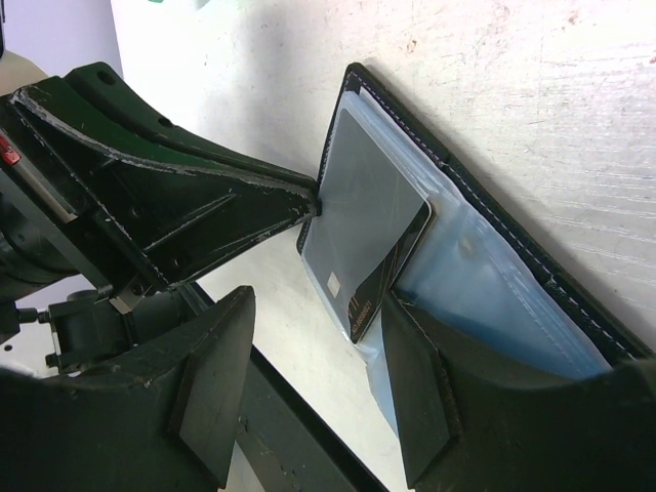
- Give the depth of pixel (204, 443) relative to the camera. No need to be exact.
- 9 cm
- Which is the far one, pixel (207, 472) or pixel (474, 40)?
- Pixel (474, 40)
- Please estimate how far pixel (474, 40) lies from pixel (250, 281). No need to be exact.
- 23 cm
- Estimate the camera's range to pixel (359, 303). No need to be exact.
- 17 cm
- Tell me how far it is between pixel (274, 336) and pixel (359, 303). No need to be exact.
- 13 cm
